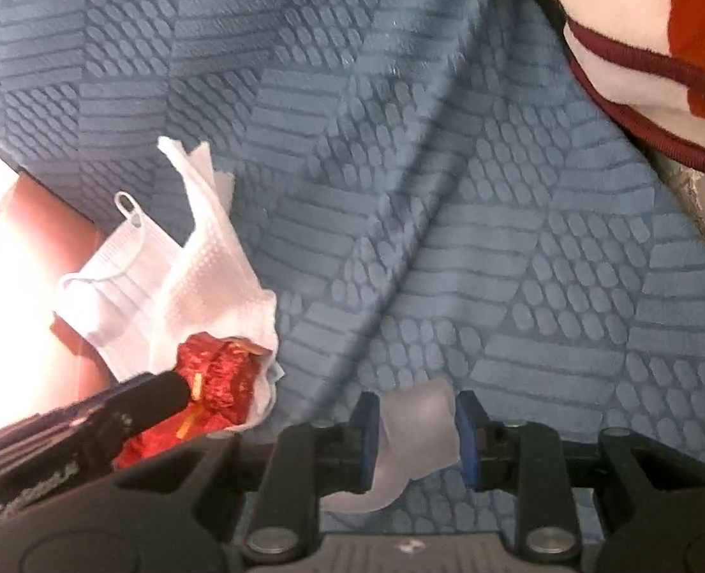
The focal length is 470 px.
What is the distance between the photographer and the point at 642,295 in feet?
0.567

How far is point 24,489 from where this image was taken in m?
0.104

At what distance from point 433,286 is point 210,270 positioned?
120 mm

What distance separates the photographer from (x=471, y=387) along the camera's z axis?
19.5 centimetres

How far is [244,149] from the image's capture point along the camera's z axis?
0.987ft

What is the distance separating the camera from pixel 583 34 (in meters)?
0.164

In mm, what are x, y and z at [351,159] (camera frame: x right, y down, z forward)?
(-2, -72, 265)

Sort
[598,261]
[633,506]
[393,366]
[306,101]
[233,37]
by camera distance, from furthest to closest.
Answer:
1. [306,101]
2. [233,37]
3. [393,366]
4. [598,261]
5. [633,506]

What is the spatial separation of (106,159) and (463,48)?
245 mm

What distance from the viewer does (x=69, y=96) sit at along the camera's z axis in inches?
9.95

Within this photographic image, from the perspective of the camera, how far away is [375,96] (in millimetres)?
251

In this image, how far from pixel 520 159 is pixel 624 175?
5.7cm

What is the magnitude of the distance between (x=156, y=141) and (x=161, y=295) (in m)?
0.105

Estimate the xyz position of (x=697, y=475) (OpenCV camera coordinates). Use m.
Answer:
(0.057, 0.032, 0.059)

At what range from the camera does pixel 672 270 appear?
0.167m

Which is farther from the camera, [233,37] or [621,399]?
[233,37]

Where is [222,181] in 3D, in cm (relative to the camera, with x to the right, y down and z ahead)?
(-8.6, -6.8, 29.7)

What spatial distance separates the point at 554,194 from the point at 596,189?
0.021 metres

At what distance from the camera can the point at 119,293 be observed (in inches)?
11.93

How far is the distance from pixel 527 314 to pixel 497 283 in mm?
21

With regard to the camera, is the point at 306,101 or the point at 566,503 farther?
the point at 306,101

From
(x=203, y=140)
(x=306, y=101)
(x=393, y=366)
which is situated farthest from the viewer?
(x=203, y=140)

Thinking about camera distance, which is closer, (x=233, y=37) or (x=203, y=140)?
(x=233, y=37)
